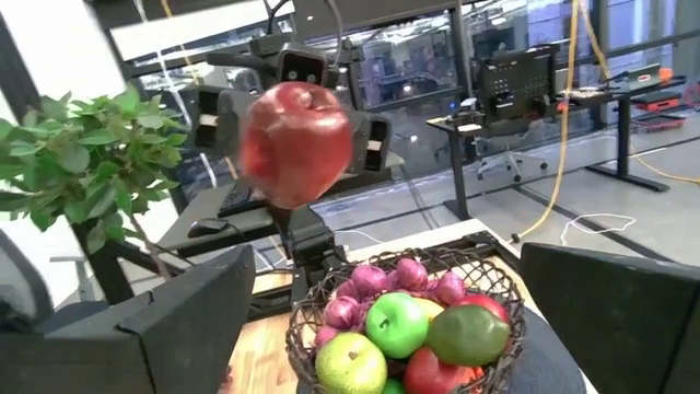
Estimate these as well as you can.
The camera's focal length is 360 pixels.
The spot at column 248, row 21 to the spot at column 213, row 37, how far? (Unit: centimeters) 35.5 centimeters
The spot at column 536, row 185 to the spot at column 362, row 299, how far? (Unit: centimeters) 312.4 centimeters
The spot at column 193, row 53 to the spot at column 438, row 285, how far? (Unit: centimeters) 347.4 centimeters
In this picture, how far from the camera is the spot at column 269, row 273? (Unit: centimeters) 85.4 centimeters
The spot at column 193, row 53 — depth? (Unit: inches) 127.1 inches
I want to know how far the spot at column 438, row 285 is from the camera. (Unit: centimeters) 51.7 centimeters
